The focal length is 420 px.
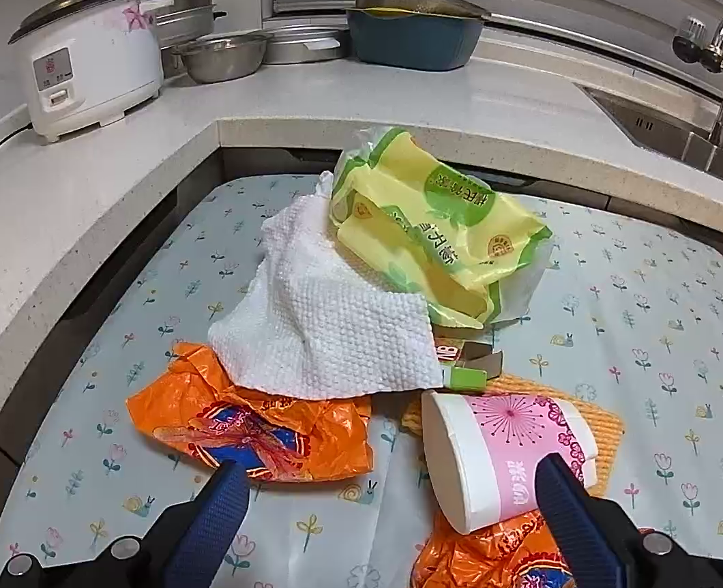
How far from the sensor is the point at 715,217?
1.325 ft

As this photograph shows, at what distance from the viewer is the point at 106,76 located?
0.469m

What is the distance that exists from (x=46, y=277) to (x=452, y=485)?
1.026ft

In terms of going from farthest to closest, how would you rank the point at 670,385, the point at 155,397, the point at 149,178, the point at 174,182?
the point at 174,182, the point at 149,178, the point at 670,385, the point at 155,397

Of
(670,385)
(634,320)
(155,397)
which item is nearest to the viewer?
(155,397)

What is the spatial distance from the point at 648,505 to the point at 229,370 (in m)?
0.280

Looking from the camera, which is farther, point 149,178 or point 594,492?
point 149,178

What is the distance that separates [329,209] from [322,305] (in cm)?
8.7

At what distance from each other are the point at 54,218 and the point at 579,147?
0.575m

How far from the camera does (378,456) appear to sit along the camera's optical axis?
0.232m

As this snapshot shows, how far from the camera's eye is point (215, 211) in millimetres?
454

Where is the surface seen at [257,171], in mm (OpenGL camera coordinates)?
(-137, 163, -527)

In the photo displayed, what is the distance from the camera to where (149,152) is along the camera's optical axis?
1.354ft

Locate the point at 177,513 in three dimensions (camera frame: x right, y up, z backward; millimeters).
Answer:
(-43, -48, -80)

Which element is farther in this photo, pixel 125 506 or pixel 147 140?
pixel 147 140

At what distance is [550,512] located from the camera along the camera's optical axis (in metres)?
0.091

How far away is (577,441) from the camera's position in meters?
0.188

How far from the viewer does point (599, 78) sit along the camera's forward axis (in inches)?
31.24

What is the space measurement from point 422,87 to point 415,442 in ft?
1.766

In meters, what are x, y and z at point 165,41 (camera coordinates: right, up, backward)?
(-0.382, 0.498, -0.644)

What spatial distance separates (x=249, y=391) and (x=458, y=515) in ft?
0.462

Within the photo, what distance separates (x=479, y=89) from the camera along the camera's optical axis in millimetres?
604

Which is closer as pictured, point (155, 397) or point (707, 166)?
point (155, 397)
